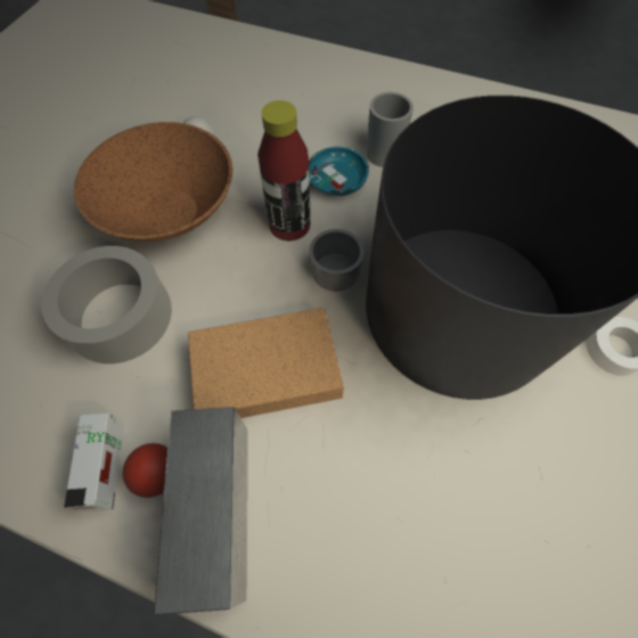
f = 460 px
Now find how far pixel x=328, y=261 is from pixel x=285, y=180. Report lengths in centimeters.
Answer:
10.2
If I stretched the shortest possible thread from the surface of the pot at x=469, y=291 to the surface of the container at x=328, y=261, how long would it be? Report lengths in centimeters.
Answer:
1.0
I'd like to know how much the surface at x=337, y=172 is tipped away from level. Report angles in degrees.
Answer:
0
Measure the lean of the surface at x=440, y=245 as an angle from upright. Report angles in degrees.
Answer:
90
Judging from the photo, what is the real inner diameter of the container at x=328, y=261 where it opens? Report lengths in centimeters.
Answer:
4.7
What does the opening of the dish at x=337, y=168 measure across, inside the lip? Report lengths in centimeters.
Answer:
6.7
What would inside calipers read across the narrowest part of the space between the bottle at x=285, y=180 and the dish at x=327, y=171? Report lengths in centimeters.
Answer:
2.8
